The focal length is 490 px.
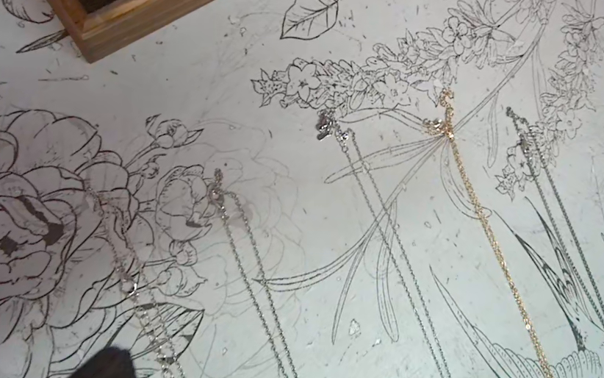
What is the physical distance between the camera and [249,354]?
247 millimetres

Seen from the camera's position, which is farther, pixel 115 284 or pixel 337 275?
pixel 337 275

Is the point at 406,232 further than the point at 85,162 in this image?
Yes

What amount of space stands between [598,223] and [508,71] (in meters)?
0.111

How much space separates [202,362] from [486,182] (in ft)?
0.572

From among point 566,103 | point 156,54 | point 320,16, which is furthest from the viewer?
point 566,103

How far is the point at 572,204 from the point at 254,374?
0.697ft

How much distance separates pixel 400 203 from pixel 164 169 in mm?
122

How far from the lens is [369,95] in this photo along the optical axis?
275 mm

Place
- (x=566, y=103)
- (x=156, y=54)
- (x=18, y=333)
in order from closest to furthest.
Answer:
(x=18, y=333) → (x=156, y=54) → (x=566, y=103)

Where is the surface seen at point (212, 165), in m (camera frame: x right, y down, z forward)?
(-0.041, -0.013, 0.250)

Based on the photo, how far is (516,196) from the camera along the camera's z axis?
29.3 centimetres

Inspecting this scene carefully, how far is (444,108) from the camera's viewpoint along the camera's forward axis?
0.286m

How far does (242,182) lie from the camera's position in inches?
9.96

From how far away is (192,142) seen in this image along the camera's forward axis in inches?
9.79

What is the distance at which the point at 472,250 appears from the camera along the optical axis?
281mm

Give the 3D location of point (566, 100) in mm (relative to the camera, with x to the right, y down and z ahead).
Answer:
(182, -56, 312)

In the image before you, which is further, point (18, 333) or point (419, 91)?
point (419, 91)

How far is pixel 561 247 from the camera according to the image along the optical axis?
297 mm

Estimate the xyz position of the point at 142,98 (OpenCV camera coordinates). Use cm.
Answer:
(-7.3, -4.2, 24.5)

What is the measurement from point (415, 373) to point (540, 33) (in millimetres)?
220

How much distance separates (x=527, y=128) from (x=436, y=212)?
8.7 cm

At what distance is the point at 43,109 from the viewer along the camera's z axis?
23.5 centimetres
